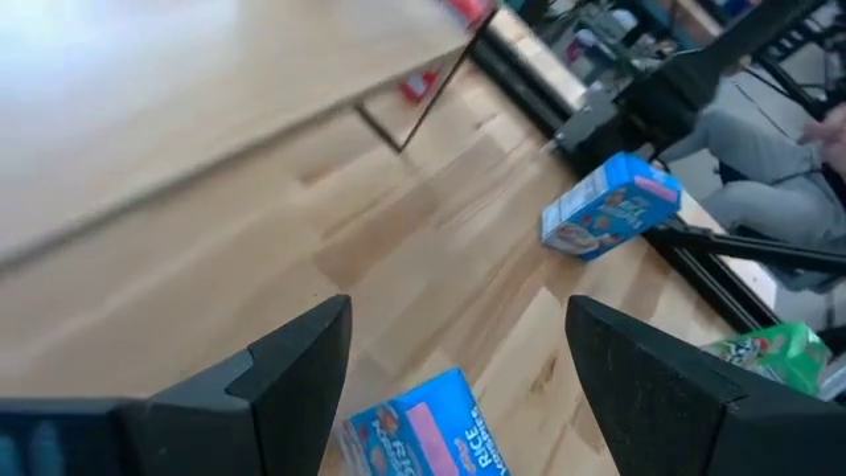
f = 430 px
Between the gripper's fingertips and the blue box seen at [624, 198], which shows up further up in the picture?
the blue box seen at [624, 198]

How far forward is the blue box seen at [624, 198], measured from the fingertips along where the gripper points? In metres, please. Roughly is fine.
0.31 metres

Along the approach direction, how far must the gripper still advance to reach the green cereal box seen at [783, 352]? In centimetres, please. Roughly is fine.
24 centimetres

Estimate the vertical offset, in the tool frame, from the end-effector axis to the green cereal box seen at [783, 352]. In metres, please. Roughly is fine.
0.18 metres down

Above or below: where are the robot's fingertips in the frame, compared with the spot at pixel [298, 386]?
above

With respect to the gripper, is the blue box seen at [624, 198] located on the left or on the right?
right

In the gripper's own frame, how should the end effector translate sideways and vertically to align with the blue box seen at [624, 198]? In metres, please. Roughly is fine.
0.18 metres right, 0.05 metres down

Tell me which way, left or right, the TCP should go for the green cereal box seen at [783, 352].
right

